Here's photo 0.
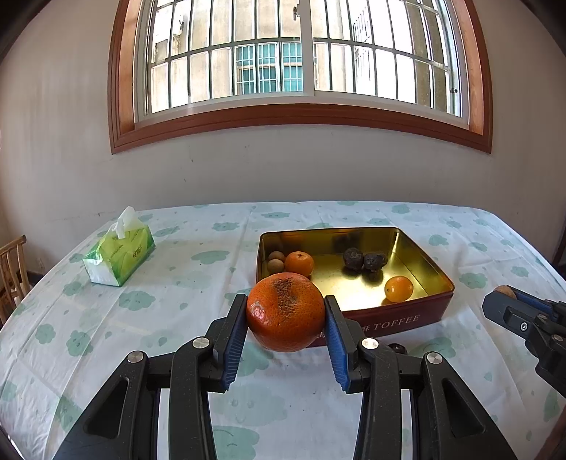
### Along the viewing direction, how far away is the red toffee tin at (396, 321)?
20.9cm

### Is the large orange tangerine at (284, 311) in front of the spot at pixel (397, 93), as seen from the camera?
yes

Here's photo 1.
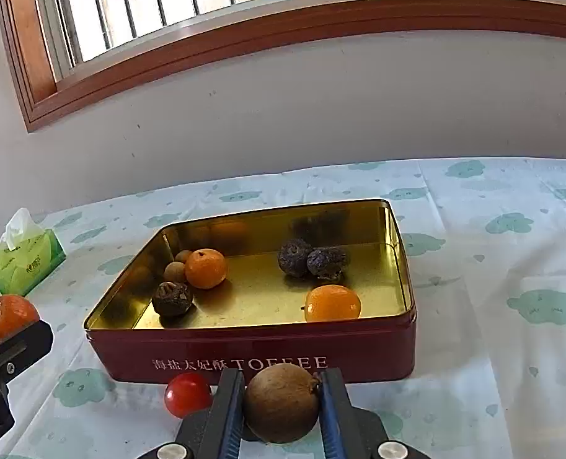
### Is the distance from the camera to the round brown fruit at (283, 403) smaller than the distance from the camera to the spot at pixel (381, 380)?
yes

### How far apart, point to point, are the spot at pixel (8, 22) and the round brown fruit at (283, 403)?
116.1cm

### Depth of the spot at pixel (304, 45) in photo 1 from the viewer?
66.2cm

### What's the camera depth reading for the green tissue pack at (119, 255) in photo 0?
30.8cm

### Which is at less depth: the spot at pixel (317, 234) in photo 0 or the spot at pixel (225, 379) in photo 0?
the spot at pixel (225, 379) in photo 0

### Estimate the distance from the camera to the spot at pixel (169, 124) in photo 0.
64.2cm

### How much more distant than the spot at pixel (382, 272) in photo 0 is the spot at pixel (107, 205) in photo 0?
45.0cm

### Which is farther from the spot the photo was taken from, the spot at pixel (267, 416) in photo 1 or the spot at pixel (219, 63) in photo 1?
the spot at pixel (219, 63) in photo 1

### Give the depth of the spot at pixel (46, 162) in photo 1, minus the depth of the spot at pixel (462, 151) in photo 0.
28.9cm

